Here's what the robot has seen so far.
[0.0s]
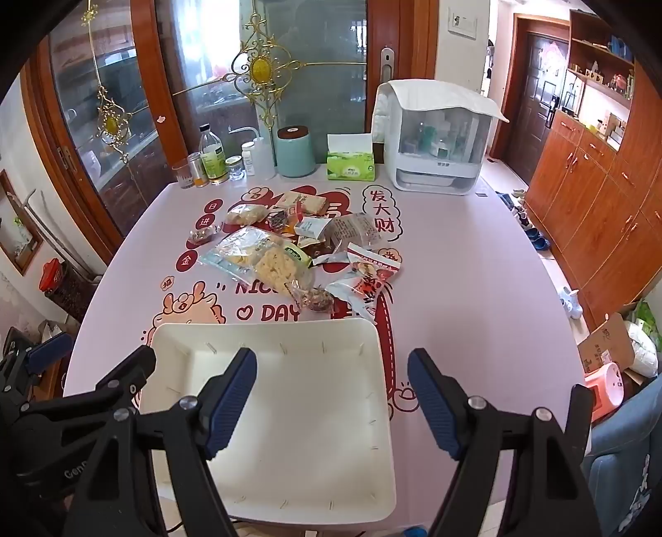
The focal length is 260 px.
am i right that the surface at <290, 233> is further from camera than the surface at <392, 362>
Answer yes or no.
Yes
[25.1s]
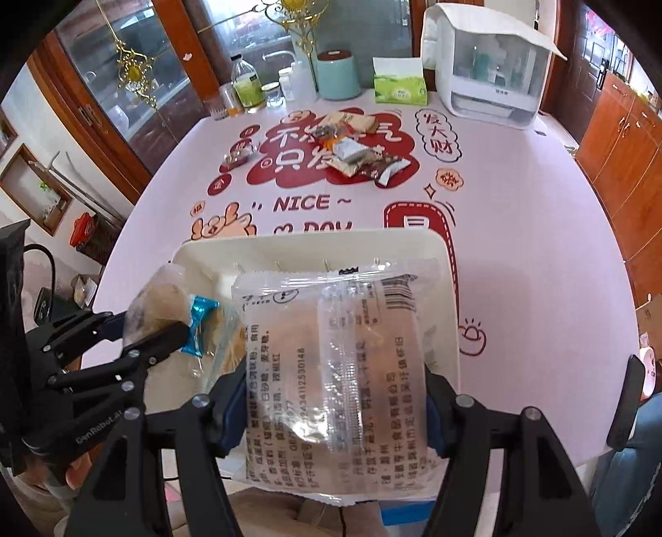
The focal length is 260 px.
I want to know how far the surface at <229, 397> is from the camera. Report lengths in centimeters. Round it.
8
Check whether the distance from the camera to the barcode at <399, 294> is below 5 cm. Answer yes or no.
No
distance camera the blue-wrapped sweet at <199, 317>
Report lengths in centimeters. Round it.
27
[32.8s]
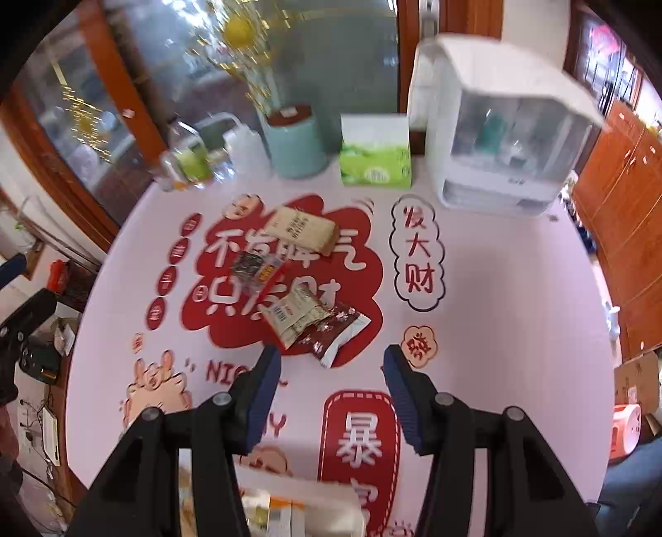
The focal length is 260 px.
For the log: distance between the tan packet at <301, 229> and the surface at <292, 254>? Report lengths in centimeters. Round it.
4
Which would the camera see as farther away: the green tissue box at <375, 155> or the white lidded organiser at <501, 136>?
green tissue box
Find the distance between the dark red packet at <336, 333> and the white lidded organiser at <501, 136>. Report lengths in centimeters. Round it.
37
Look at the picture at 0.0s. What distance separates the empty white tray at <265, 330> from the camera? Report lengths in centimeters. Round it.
32
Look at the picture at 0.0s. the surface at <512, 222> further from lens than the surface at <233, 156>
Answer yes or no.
No
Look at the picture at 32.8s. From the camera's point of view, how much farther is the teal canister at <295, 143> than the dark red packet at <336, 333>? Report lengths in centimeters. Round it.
10
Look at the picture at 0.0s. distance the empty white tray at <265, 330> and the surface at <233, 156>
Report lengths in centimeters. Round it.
62
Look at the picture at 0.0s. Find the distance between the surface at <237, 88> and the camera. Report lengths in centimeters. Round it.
53
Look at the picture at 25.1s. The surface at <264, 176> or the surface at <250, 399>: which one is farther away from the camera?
surface at <264, 176>
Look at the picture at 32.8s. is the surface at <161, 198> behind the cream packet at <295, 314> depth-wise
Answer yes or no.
Yes
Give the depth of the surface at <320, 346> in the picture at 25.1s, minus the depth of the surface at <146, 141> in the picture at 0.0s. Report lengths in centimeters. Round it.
-116
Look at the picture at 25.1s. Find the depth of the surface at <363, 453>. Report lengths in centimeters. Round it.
8
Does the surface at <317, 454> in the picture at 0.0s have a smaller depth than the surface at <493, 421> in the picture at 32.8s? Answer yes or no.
No
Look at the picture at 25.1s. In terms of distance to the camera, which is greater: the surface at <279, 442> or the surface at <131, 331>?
surface at <131, 331>
